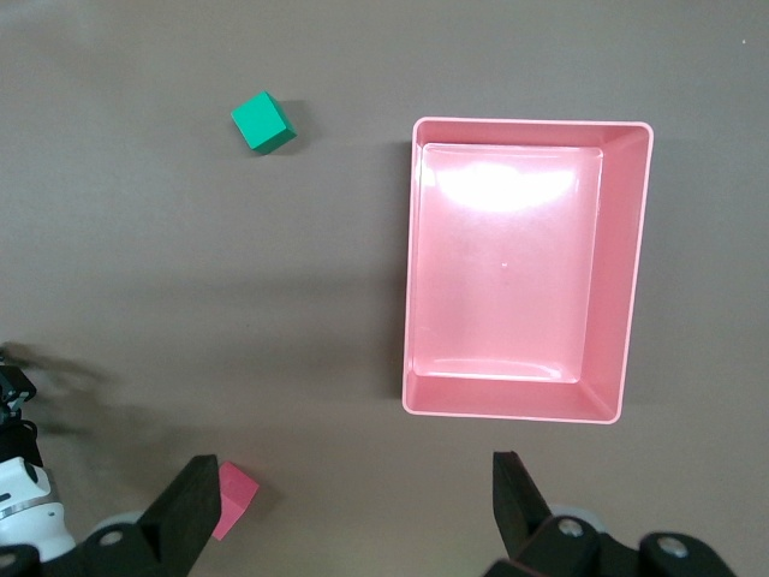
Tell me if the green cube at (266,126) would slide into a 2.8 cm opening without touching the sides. nope
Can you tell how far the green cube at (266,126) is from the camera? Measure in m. 0.532 m
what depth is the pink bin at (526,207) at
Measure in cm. 57.8 cm
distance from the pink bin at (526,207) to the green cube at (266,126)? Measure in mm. 327 mm
